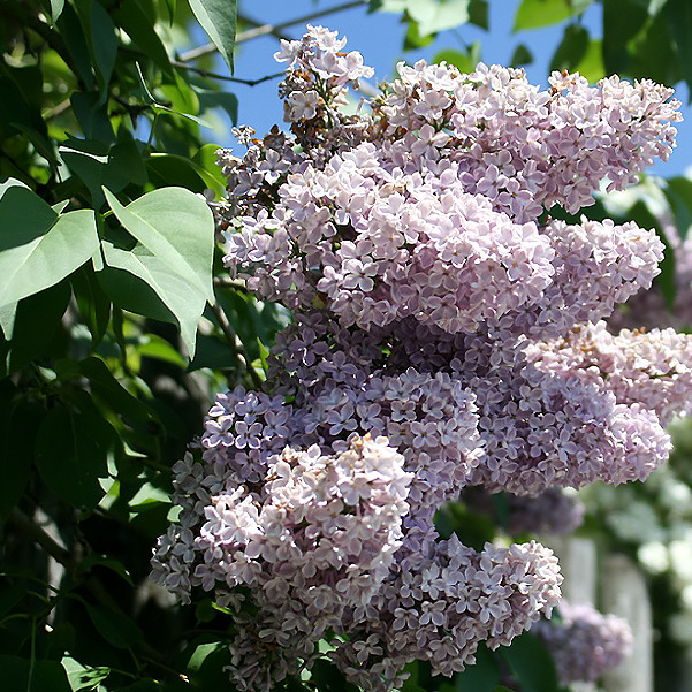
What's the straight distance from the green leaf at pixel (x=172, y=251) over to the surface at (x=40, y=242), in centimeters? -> Around 5.6 cm, point to point.
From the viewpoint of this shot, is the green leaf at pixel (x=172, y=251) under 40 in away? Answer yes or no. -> yes
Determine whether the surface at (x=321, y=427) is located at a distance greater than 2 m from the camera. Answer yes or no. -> no
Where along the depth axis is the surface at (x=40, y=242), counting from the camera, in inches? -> Looks like 28.8 in.
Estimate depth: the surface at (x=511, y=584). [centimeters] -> Around 79.5 cm.
